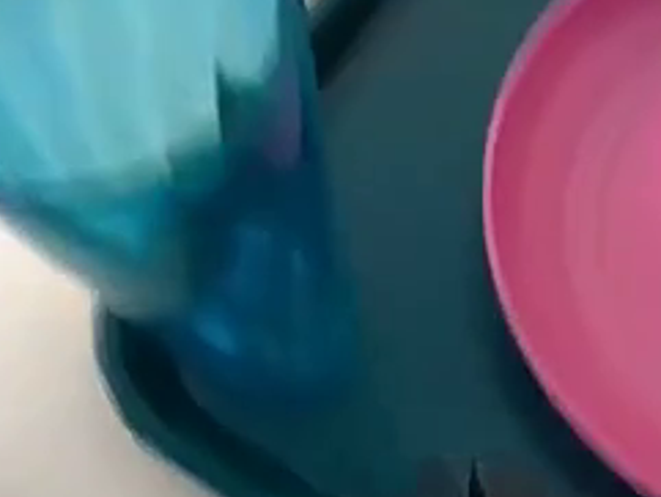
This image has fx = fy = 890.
Looking at the point at (154, 102) and the point at (357, 270), the one further back is the point at (357, 270).
Of the point at (204, 81) and the point at (621, 267), the one farther from the camera is the point at (621, 267).
The distance from the camera to the point at (615, 286) is 33 cm.
The camera depth at the point at (256, 429) is 33 cm.
Along the camera's viewing axis, the point at (270, 402) is 33 cm out.
A string stretched from the point at (357, 270) to the point at (615, 286) would measure 10 cm.
Taking depth into account, the point at (154, 102) and the point at (256, 429) are 14 cm apart.
